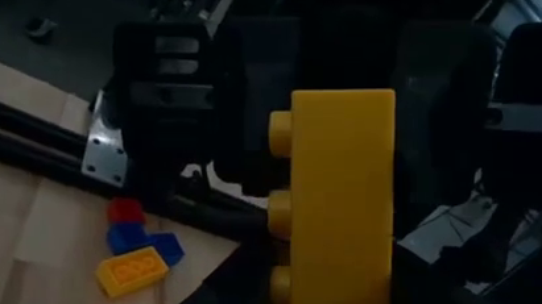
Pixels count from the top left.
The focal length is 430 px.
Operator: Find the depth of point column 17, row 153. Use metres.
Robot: 0.452 metres
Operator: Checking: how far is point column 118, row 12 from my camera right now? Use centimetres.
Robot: 303.6 centimetres
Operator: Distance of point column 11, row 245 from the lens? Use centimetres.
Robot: 38.2 centimetres
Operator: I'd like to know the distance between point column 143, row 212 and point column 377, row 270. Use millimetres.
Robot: 477 millimetres
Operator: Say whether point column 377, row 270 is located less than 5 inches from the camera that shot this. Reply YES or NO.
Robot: YES
